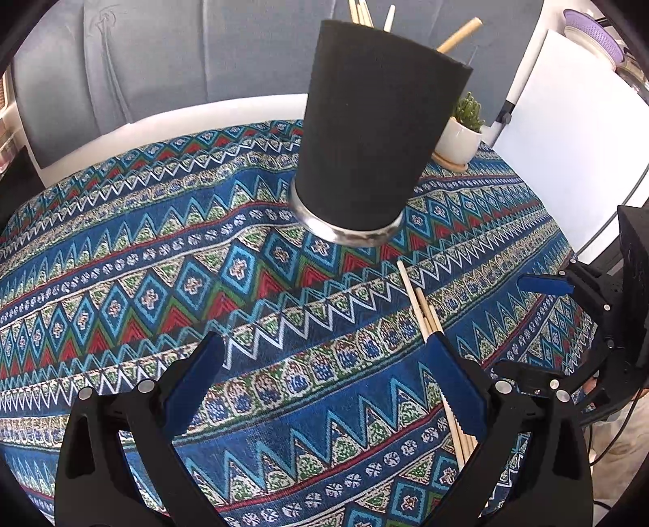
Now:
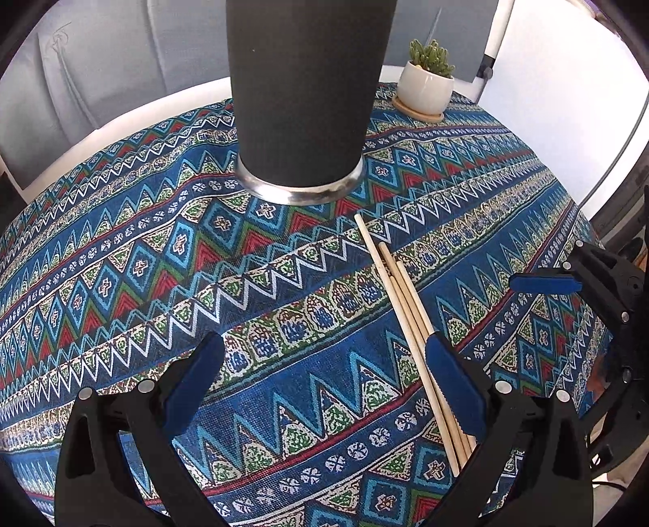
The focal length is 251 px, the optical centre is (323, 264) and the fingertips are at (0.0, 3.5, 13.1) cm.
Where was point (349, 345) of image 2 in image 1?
[391, 373]
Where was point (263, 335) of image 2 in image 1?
[322, 362]
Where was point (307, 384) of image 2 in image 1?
[356, 403]
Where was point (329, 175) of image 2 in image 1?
[377, 221]
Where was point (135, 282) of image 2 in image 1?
[187, 299]
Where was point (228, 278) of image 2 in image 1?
[291, 308]
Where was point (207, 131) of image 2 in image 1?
[257, 154]
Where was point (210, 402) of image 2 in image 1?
[269, 419]
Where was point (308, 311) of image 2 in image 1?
[358, 342]
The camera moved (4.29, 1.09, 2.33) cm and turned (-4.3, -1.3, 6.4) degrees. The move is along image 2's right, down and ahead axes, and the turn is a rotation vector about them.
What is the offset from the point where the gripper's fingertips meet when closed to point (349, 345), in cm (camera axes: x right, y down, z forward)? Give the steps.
Same point in image 1: (391, 373)
Lens distortion: too large to triangulate
Depth by eye: about 13.7 cm
Right of the camera: about 1.5 cm
Down from the camera: about 4.6 cm
From the fingertips = (right, down, depth) - fingertips = (1.5, 4.6, 13.7) - (0.0, 3.5, 13.1) = (1.5, 1.1, 0.6) cm
Would closing now pinch that exact spot? maybe
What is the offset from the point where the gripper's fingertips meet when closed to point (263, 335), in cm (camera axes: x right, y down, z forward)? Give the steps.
Same point in image 1: (322, 362)
Lens distortion: small
Without the rotation = (322, 362) rotated by (4.3, 1.3, -6.4) degrees = (337, 340)
Parallax in x = 337 - 263 = 74 px
Pixels from centre = 337 - 323 = 14 px
Depth = (focal length * move right - pixels from centre * move ahead) / parallax = (251 * 4.29 - 14 * 2.33) / 74 = (1076.79 - 32.62) / 74 = 1044.17 / 74 = 14.1 cm
Right of the camera: about -3.6 cm
Down from the camera: about 4.3 cm
From the fingertips = (right, down, depth) - fingertips = (-3.6, 4.3, 14.1) - (0.0, 3.5, 13.1) = (-3.6, 0.8, 1.0) cm
Would closing now pinch that exact spot? maybe
